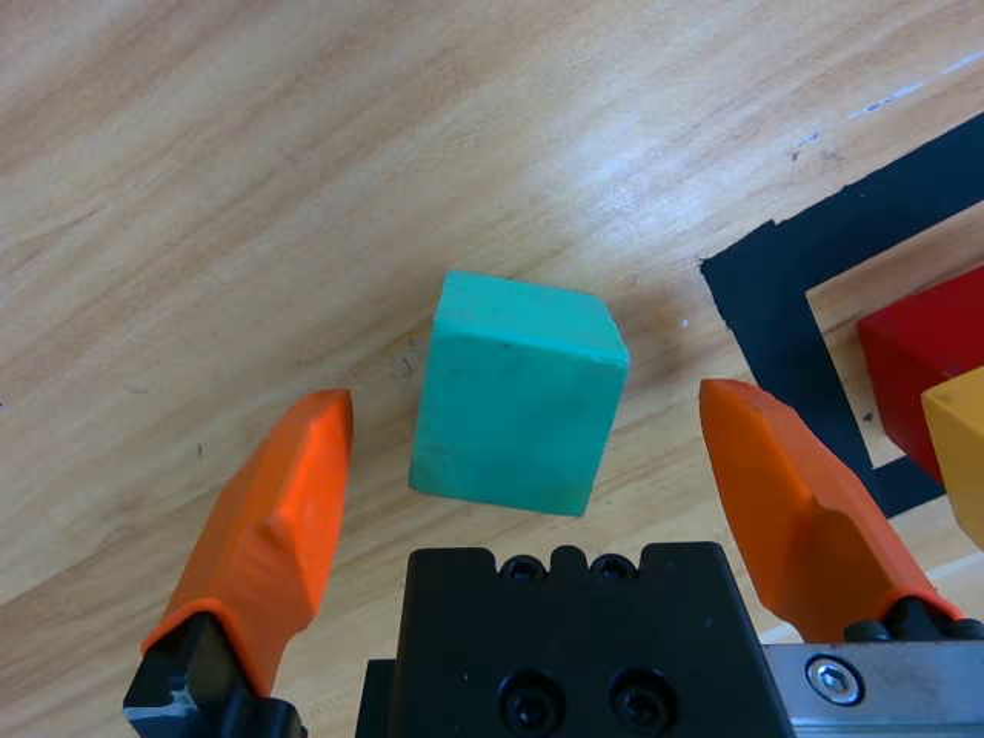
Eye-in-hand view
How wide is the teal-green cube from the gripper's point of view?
3.9 cm
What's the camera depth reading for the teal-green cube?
11.9 cm
